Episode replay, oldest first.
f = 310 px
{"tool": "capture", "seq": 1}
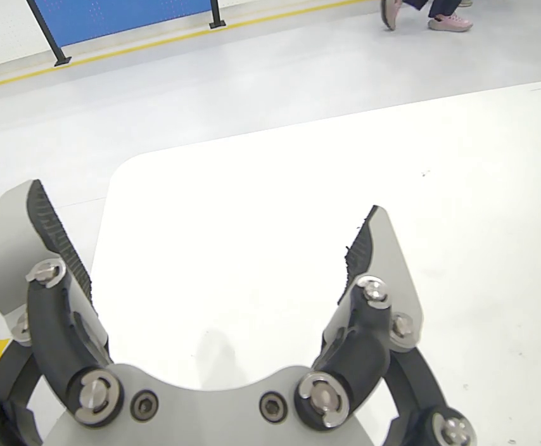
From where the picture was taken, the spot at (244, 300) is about twenty-nine centimetres away.
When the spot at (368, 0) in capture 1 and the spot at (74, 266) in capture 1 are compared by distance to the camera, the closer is the spot at (74, 266) in capture 1.
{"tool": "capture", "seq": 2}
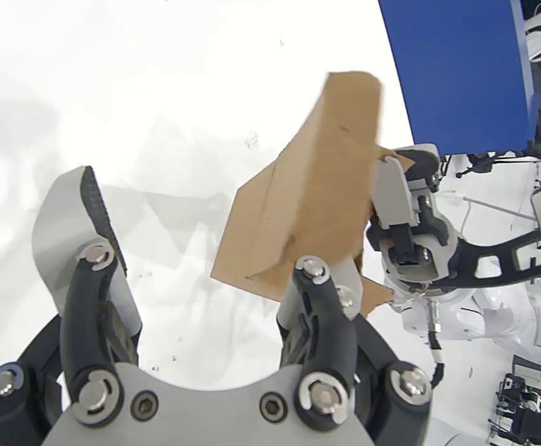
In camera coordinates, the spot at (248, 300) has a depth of thirty-six centimetres.
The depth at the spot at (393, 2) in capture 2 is ninety-six centimetres.
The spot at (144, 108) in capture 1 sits one hundred sixty-nine centimetres from the camera.
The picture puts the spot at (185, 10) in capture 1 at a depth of two hundred twenty-eight centimetres.
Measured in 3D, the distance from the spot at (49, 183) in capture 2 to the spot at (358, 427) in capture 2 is twenty-three centimetres.
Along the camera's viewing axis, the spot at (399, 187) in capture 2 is twenty centimetres out.
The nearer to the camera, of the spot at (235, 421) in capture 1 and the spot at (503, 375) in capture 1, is the spot at (235, 421) in capture 1.
